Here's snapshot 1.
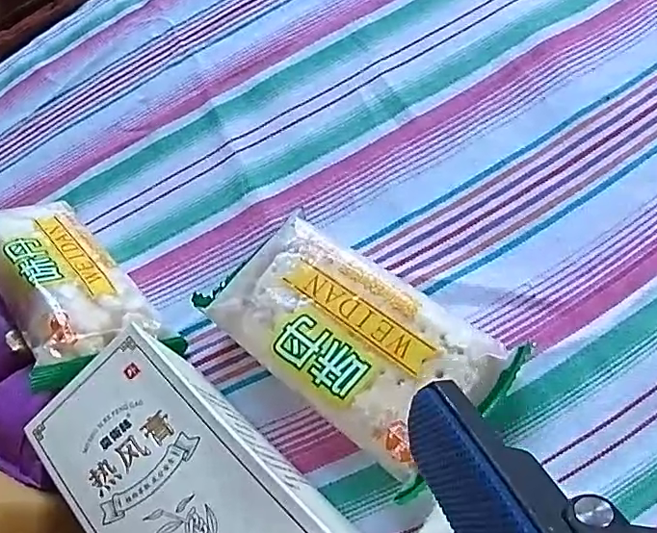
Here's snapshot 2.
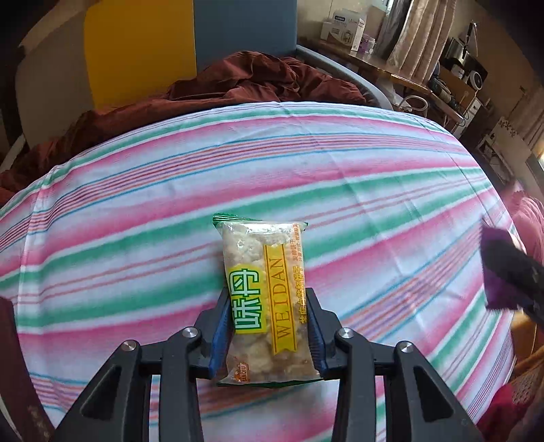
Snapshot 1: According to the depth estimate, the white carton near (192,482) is 14.3 centimetres from the camera.
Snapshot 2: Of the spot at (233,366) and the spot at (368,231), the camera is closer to the spot at (233,366).
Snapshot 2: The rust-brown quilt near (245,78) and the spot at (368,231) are 34.8 centimetres apart.
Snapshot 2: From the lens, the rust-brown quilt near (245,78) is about 30.5 centimetres away.
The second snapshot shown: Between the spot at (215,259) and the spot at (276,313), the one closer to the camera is the spot at (276,313).
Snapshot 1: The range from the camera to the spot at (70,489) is 14.9 centimetres.
